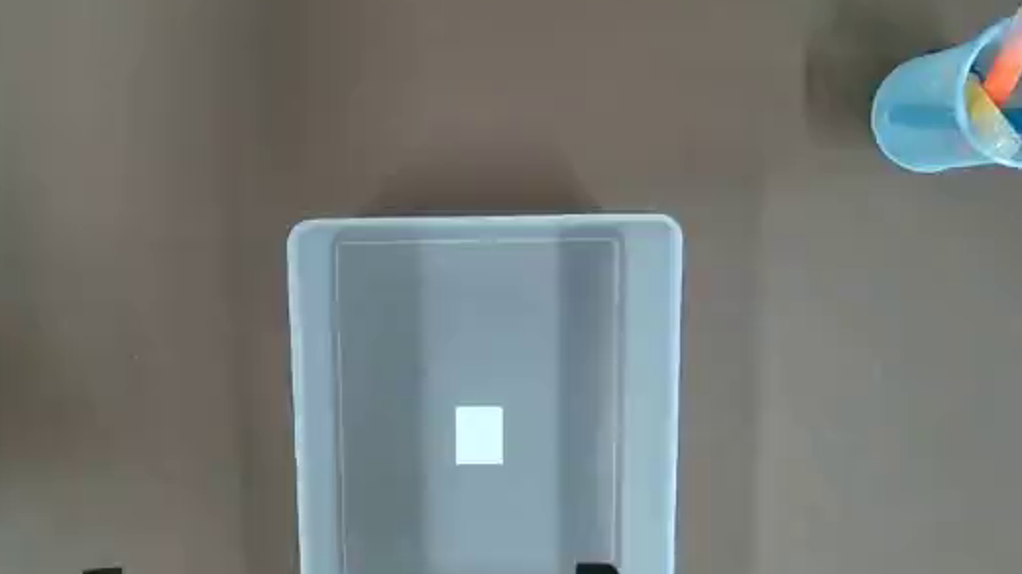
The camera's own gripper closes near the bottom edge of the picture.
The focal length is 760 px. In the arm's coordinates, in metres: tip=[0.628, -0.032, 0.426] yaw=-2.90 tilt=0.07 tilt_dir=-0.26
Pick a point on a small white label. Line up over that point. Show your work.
Small white label: pixel (478, 423)
Going straight down, the gripper lands at: (424, 330)
Gap right in the picture ≈ 0.041 m
Gap up in the picture ≈ -0.072 m
Picture right, in the arm's axes = (cos(yaw), sin(yaw)) = (cos(-2.90), sin(-2.90)) = (-0.971, -0.239)
Picture up, in the arm's axes = (-sin(yaw), cos(yaw)) = (0.239, -0.971)
Move = gap right * picture right + gap up * picture up = 0.041 * (-0.971, -0.239) + (-0.072) * (0.239, -0.971) = (-0.057, 0.060) m
Goal = tip + move = (0.628, -0.032) + (-0.057, 0.060) = (0.571, 0.028) m
Length of the move = sqrt((-0.057)^2 + 0.060^2) = 0.083 m
Lined up to begin with (within 0.02 m)? 0.083 >= 0.02, so no
